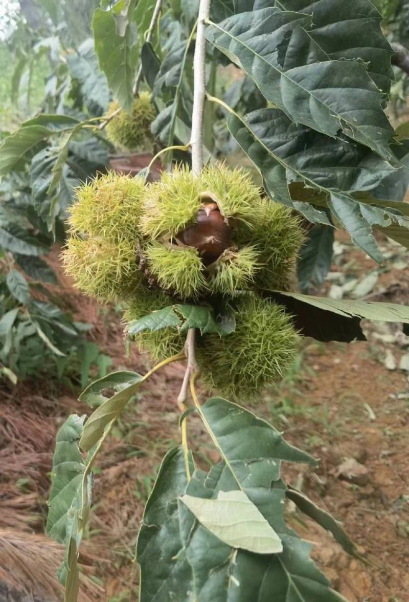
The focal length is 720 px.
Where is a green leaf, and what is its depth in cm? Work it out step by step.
Location: (309, 82)
Opposite edges: (224, 20), (394, 157)
Apparent size = sqrt((394 - 224)**2 + (157 - 20)**2) = 218 px
Actual size ~ 10.7 cm
Depth = focal length * actual size / apparent size = 720 * 10.7 / 218 = 35.3 cm
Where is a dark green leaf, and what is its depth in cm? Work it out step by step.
Location: (65, 476)
Opposite edges: (57, 540), (74, 414)
Apparent size = sqrt((74 - 57)**2 + (540 - 414)**2) = 127 px
Actual size ~ 6.5 cm
Depth = focal length * actual size / apparent size = 720 * 6.5 / 127 = 36.9 cm
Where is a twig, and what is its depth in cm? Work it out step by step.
Location: (189, 367)
Opposite edges: (182, 411), (194, 328)
Apparent size = sqrt((194 - 182)**2 + (411 - 328)**2) = 84 px
Actual size ~ 3.9 cm
Depth = focal length * actual size / apparent size = 720 * 3.9 / 84 = 33.4 cm
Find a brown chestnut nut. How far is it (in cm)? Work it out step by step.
Location: (208, 233)
Opposite edges: (205, 265), (211, 202)
Apparent size = sqrt((211 - 205)**2 + (265 - 202)**2) = 63 px
Actual size ~ 2.9 cm
Depth = focal length * actual size / apparent size = 720 * 2.9 / 63 = 33.1 cm
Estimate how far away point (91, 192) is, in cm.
35.6
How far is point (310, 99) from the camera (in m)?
0.35
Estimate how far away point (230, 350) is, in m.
0.34
